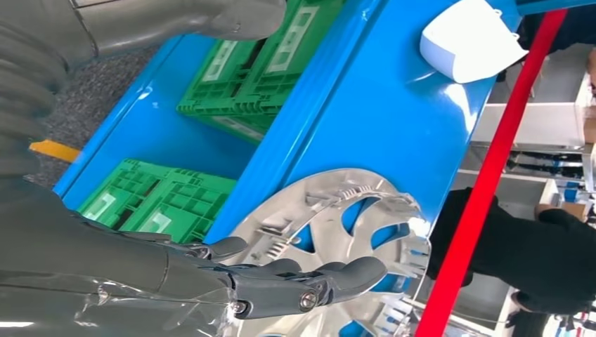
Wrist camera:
Point to the wheel cover. Answer: [330, 211]
What's the distance to point [383, 220] from the camera position, in centimeters? Leave out the unit. Answer: 29.2
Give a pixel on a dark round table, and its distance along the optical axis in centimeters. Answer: not in view
